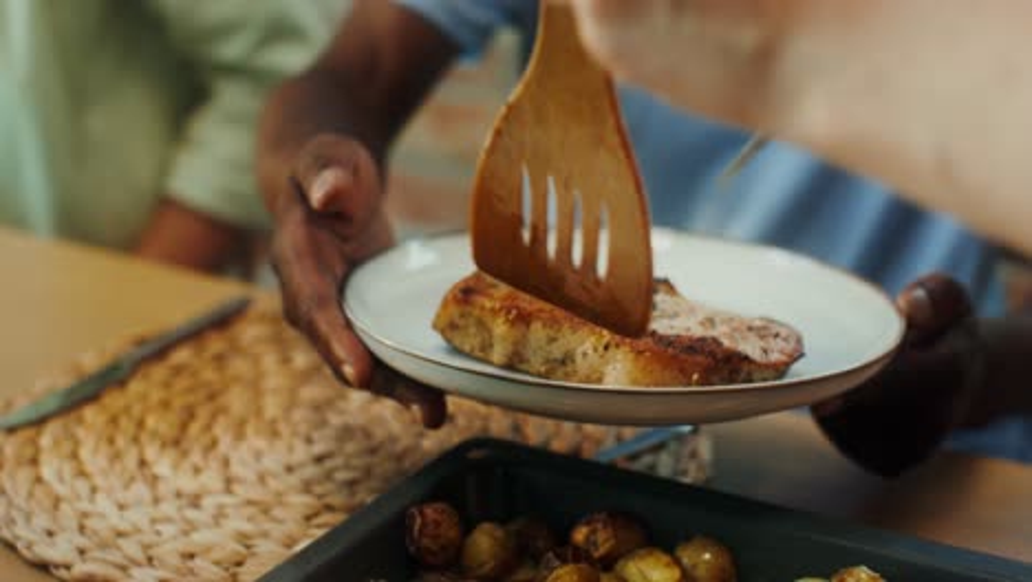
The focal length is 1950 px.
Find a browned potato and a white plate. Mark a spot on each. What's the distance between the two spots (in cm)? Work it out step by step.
Browned potato: at (609, 536), depth ≈ 82.1 cm
White plate: at (697, 274), depth ≈ 97.8 cm
Difference across the image ≈ 12.3 cm
Depth difference = 97.8 - 82.1 = 15.7 cm
Total distance = √(difference across the image² + depth difference²) = √(12.3² + 15.7²) = 19.9 cm
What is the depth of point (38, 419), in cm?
99.0
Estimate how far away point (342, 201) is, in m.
0.985
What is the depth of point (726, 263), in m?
0.978
